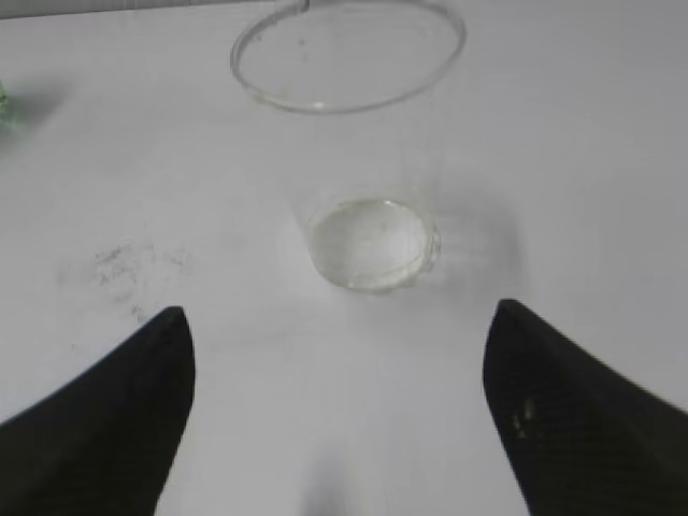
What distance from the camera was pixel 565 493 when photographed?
0.290 ft

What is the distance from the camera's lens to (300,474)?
0.167m

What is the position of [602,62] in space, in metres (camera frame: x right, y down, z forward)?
(0.148, -0.101, 0.307)

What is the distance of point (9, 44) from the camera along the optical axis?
1.367 feet

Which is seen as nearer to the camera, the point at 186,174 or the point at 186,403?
the point at 186,403

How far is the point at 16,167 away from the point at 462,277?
0.835ft

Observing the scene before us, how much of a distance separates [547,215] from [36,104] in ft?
1.055

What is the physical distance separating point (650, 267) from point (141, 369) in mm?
193

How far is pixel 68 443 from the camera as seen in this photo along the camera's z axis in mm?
68

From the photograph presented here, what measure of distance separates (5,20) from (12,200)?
264 millimetres

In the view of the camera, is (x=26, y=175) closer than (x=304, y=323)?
No

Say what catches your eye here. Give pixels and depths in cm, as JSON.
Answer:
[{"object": "cup", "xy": [361, 161], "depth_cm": 16.3}]

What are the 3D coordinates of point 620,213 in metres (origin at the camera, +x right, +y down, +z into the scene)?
(0.117, -0.011, 0.227)

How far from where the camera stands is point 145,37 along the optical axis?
0.398m

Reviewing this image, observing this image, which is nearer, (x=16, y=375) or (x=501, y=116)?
(x=16, y=375)

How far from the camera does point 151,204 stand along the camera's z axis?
0.869 ft

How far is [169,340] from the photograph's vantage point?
10.2cm

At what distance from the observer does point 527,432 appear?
0.102 meters
